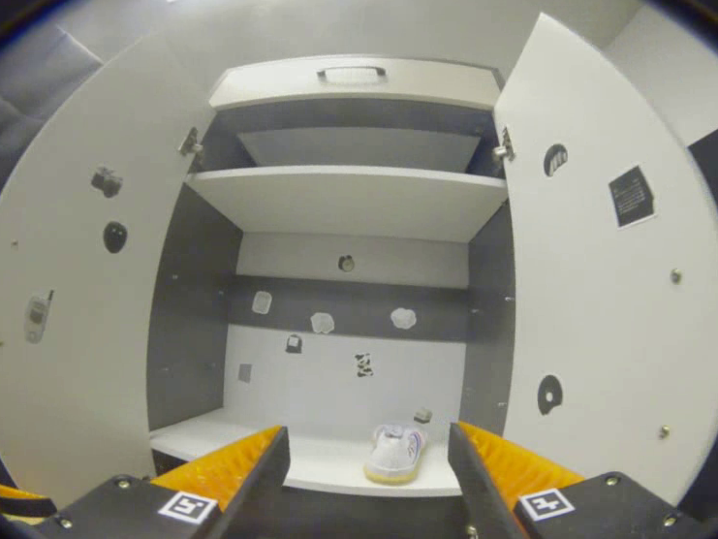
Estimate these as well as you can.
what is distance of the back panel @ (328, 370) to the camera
The range from the camera to the back panel @ (328, 370) is 61.2 centimetres.
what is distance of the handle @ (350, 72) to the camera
The range from the camera to the handle @ (350, 72) is 47.0 centimetres.
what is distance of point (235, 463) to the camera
The range from the camera to point (235, 463) is 9.3 centimetres.
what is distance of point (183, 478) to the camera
The range from the camera to point (183, 478) is 7.5 centimetres.
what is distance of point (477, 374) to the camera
The range from the camera to point (477, 374) is 48.9 centimetres.
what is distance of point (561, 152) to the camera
The range from the camera to point (561, 152) is 24.0 centimetres.
